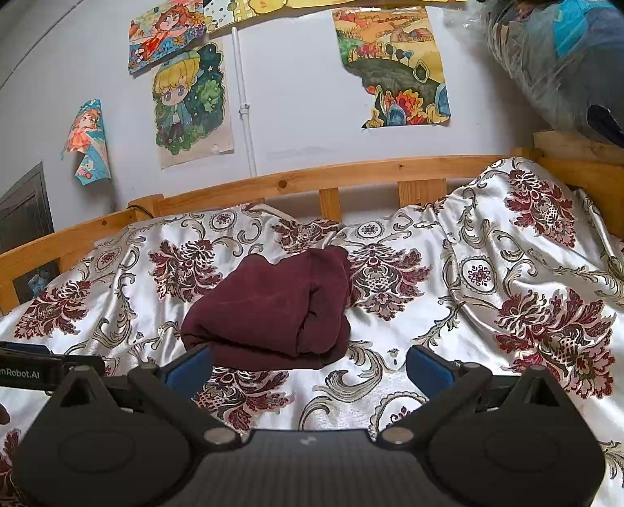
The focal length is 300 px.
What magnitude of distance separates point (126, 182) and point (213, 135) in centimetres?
36.2

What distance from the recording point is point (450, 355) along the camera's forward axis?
0.29 metres

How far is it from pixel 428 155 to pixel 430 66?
0.25 meters

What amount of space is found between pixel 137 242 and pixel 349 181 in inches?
19.32

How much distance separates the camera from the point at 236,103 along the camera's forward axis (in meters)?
0.75

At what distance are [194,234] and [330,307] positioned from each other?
407mm

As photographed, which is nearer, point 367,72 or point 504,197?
point 504,197

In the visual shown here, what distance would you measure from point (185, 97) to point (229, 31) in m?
0.24

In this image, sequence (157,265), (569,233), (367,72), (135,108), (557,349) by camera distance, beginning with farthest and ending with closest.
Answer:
(135,108), (367,72), (157,265), (569,233), (557,349)

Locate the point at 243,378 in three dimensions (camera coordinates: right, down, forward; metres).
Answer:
(-0.078, 0.142, 0.320)

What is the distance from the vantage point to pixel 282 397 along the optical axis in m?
0.27

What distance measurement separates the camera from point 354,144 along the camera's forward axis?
734 mm

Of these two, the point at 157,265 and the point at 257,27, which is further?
the point at 257,27

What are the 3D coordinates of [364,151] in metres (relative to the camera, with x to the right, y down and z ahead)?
(0.132, -0.261, 0.734)

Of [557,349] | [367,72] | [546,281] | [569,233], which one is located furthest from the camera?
[367,72]

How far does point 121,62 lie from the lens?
0.74 metres

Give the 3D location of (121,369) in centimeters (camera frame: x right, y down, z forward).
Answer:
(-23.7, 13.9, 30.2)

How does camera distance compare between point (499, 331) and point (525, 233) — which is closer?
point (499, 331)

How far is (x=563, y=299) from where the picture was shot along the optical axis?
25.7 centimetres

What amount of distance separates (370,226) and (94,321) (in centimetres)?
56.6

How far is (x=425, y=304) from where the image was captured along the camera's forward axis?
1.314 feet

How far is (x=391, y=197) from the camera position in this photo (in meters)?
0.71

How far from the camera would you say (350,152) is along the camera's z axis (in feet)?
2.43
